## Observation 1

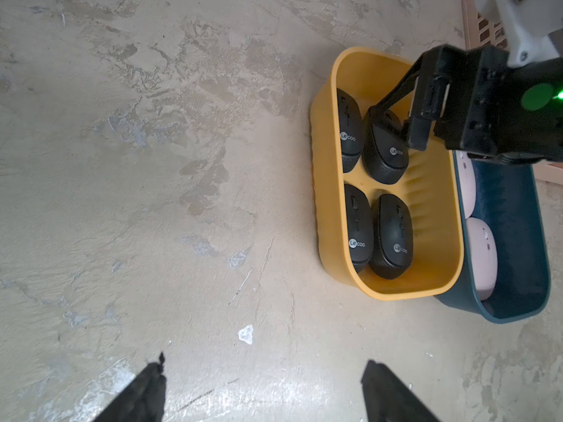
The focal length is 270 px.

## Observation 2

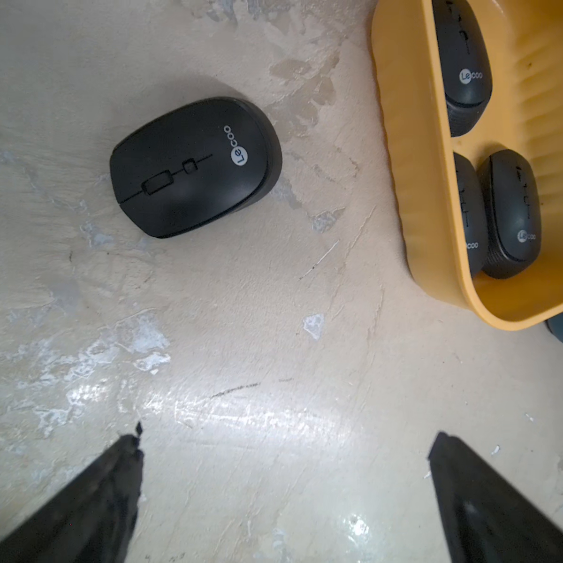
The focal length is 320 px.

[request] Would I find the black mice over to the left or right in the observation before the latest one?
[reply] Right
